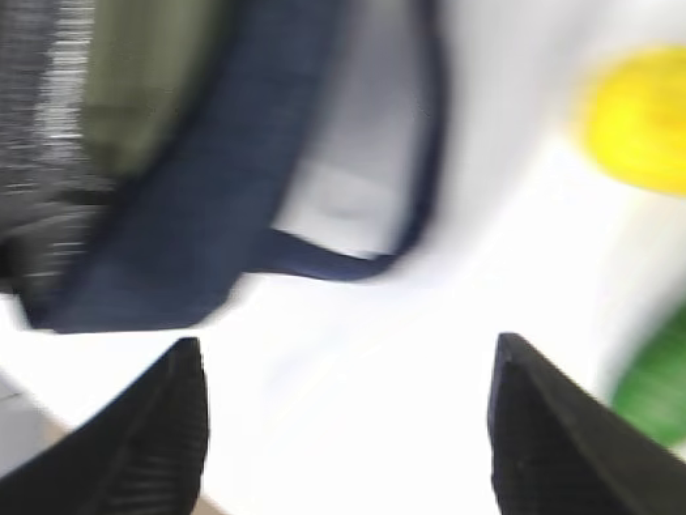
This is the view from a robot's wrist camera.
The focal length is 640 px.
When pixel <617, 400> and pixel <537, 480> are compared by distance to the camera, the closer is pixel <537, 480>.
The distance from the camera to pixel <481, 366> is twelve inches.
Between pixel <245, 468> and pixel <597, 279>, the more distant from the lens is pixel <245, 468>.
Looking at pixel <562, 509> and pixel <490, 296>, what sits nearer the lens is pixel <562, 509>.
